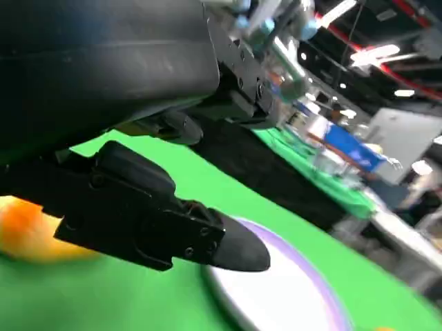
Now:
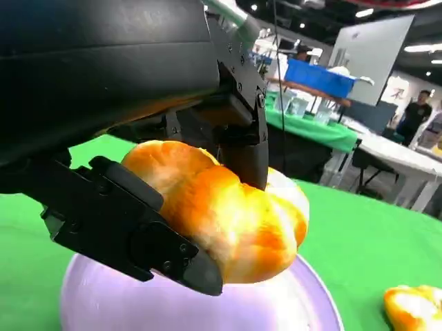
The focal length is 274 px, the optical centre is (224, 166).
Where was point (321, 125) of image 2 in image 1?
[345, 188]
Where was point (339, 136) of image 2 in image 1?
[358, 203]
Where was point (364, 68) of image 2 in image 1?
[395, 151]
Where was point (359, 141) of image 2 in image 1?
[375, 212]
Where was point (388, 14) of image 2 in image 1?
[426, 102]
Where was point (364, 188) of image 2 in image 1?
hidden
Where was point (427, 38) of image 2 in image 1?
out of view
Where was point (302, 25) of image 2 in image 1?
[343, 86]
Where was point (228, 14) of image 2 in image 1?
[288, 68]
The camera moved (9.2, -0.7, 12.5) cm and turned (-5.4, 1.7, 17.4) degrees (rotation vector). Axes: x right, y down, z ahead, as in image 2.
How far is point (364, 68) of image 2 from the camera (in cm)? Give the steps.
Same point in image 1: (395, 151)
Lens distortion: small
Corrected for the turn = (395, 151) rotated by (5.4, -1.7, -17.4) degrees = (371, 76)
Shift in y = 76 - 68 = 8 px, too small to triangulate
Estimated depth: about 121.6 cm
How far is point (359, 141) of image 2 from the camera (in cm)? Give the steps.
Same point in image 1: (375, 212)
Lens distortion: small
Corrected for the turn = (375, 212) rotated by (5.4, -1.7, -17.4) degrees = (367, 141)
Shift in x = 367 - 359 = 8 px, too small to triangulate
Estimated depth: about 91.6 cm
